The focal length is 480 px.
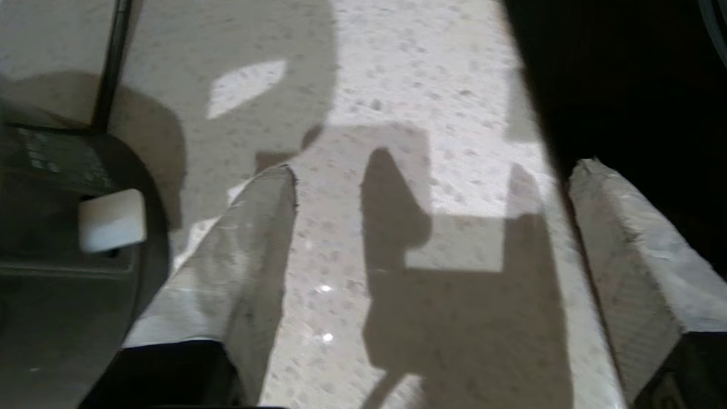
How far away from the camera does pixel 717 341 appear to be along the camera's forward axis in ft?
0.223

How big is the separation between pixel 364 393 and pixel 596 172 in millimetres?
107

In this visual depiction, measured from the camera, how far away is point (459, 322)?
0.536 feet

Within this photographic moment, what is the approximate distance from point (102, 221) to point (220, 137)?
0.195ft

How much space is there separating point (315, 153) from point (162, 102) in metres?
0.079

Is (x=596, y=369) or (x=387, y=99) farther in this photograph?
(x=387, y=99)

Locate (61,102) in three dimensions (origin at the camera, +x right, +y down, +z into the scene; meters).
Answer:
(-0.142, -0.048, 0.235)

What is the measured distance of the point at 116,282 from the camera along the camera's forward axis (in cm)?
17.8

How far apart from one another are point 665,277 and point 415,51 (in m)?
0.131

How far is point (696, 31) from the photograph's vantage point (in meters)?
0.154

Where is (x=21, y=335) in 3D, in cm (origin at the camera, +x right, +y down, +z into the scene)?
(-10.2, 3.9, 14.9)

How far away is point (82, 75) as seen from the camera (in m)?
0.234

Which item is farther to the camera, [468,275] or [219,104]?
[219,104]

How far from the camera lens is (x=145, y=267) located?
0.627 ft

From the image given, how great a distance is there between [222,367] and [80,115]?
0.202 meters

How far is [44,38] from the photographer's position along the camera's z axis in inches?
9.65

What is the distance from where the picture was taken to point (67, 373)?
0.171 metres

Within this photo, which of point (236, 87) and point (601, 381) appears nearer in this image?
point (601, 381)

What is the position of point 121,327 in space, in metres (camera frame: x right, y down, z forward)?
(-0.090, 0.046, 0.185)

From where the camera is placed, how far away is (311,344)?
17.6 cm
